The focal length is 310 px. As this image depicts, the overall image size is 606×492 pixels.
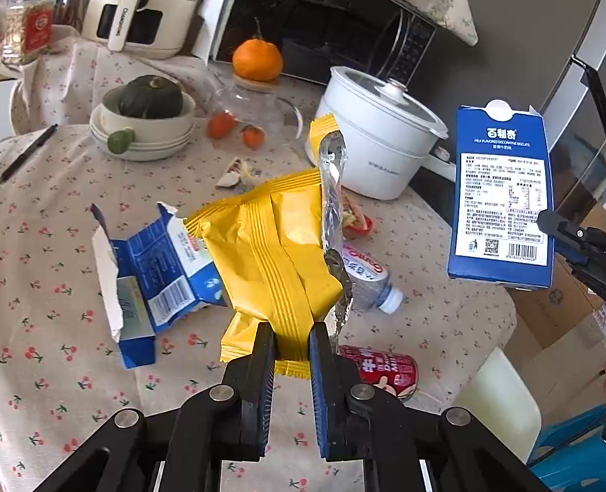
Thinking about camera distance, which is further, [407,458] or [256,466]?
[256,466]

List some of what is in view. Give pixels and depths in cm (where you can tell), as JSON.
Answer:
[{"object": "yellow snack wrapper", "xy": [275, 256], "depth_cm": 12.9}, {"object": "red can", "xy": [379, 367], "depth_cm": 25.5}, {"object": "clear plastic bottle", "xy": [367, 284]}, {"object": "torn blue-and-white carton", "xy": [151, 266], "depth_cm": 28.3}]

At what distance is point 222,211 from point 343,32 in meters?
0.594

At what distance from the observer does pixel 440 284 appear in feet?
1.524

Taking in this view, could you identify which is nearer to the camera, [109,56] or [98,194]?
[98,194]

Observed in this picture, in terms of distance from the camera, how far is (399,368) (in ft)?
0.857

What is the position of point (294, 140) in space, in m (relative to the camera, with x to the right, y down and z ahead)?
(-0.016, -0.214, 0.611)

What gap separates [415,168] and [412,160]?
3.5cm

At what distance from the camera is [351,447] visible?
6.4cm

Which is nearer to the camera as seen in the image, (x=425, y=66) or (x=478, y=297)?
(x=478, y=297)

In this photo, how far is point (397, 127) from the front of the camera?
0.444 meters

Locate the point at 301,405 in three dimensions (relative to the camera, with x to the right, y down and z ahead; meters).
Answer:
(0.000, 0.143, 0.254)

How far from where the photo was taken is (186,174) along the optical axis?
42.5 centimetres

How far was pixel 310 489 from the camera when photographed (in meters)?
0.197

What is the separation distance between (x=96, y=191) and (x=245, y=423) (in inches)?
15.00

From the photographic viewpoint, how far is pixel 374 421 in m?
0.066

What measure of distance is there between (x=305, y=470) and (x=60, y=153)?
507 mm

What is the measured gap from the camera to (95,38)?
0.412 m
